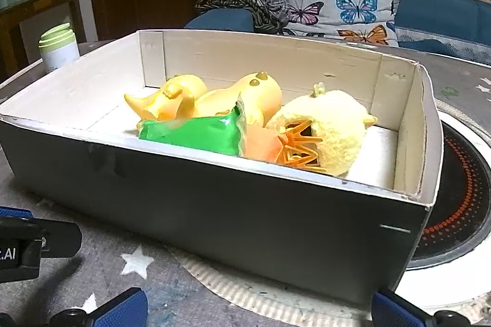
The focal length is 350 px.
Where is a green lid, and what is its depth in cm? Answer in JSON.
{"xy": [61, 35], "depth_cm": 41.8}
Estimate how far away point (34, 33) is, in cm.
200.9
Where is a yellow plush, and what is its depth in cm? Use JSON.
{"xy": [338, 121], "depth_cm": 19.5}
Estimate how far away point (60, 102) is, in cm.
25.0
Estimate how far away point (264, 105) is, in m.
0.235
